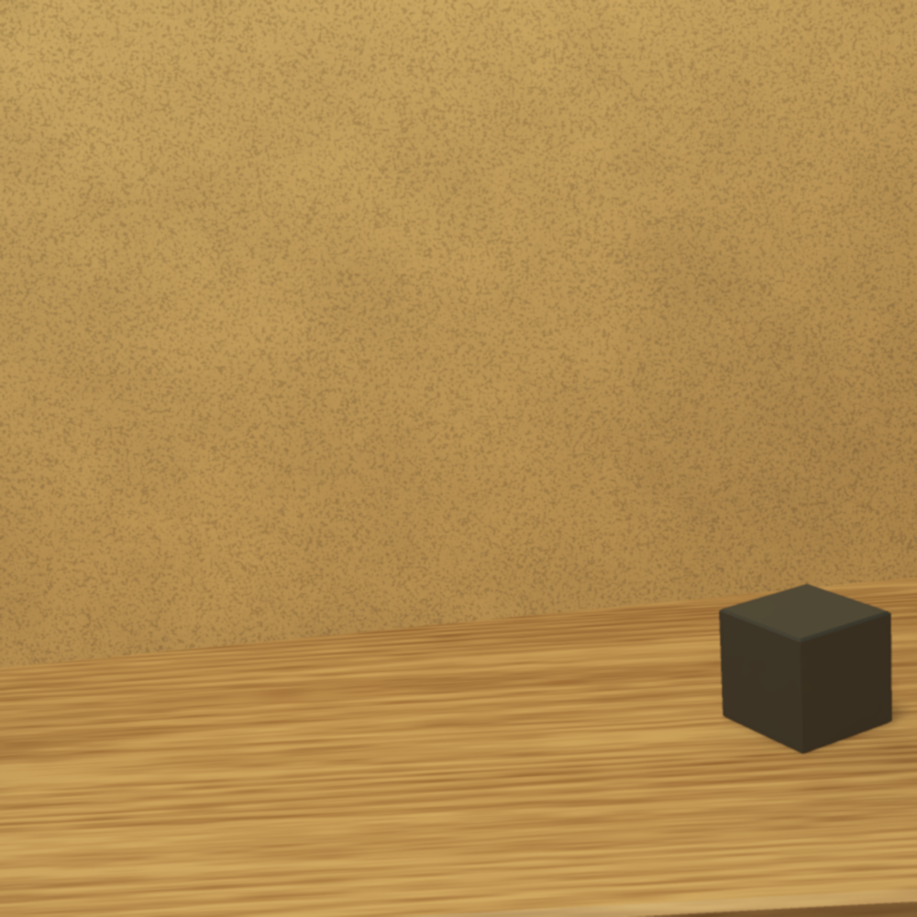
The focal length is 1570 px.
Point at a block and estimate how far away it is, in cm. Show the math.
Pixel: (806, 667)
Opposite edges: (721, 670), (891, 667)
Apparent span = sqrt((891 - 721)**2 + (670 - 667)**2) = 170 px
Physical span ~ 4.7 cm
Distance from the camera = focal length * physical span / apparent span = 1570 * 4.7 / 170 = 43.4 cm
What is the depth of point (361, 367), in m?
0.52
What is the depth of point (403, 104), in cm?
50.5
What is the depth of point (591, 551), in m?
0.55
